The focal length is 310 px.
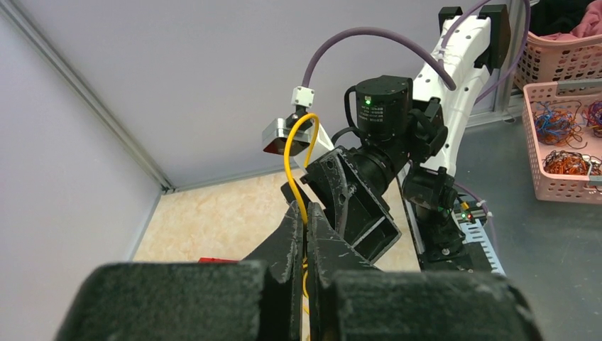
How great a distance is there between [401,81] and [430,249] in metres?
0.380

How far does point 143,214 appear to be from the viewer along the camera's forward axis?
0.914 metres

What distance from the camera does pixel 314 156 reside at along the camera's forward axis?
32.8 centimetres

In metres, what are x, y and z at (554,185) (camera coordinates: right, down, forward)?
(0.450, 0.028, 0.550)

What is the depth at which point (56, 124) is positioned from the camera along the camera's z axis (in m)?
0.709

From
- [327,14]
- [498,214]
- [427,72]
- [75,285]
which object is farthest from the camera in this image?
[327,14]

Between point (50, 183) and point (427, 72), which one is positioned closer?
point (427, 72)

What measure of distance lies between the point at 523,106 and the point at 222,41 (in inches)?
28.34

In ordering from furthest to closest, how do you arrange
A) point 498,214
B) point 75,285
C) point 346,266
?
point 498,214
point 346,266
point 75,285

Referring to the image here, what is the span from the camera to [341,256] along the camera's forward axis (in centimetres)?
8.5

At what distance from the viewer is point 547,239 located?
0.544 meters

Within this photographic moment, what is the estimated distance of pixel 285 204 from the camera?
781mm

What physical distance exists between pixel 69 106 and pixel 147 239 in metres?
0.390

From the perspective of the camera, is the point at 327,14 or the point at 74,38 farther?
the point at 74,38

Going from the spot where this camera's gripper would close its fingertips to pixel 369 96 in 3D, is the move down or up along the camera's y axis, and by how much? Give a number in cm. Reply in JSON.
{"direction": "up", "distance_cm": 9.7}

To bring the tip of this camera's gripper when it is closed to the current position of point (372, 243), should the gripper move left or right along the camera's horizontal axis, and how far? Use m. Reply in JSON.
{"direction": "right", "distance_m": 0.062}

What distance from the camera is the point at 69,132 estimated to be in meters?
0.736

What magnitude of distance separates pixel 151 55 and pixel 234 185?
15.60 inches

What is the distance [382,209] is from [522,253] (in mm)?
420

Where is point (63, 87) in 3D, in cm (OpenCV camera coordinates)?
(-59.4, -20.3, 74.2)

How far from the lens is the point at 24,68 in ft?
2.181

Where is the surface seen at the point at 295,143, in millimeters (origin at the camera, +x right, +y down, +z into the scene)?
(-11, -28, 320)

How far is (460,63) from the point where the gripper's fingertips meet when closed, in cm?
39.9

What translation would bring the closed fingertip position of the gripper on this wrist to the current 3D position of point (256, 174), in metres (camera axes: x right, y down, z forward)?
(-0.146, -0.008, 0.759)

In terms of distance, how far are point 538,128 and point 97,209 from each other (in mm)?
1062

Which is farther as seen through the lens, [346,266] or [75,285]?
[346,266]

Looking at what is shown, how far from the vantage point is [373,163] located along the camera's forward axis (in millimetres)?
339
